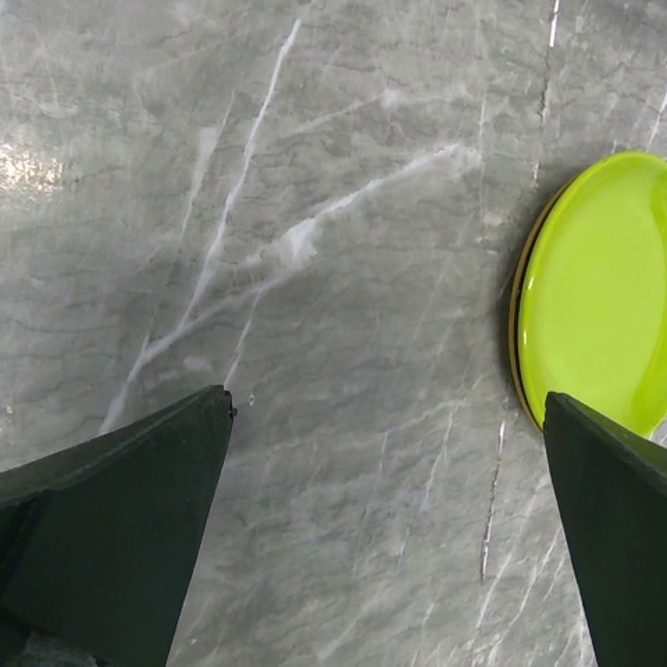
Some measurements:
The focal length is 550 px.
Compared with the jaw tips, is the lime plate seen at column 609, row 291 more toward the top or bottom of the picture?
top

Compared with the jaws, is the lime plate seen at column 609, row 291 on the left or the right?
right

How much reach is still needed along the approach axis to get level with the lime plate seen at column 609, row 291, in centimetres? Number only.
11.8

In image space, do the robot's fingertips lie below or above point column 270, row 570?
above

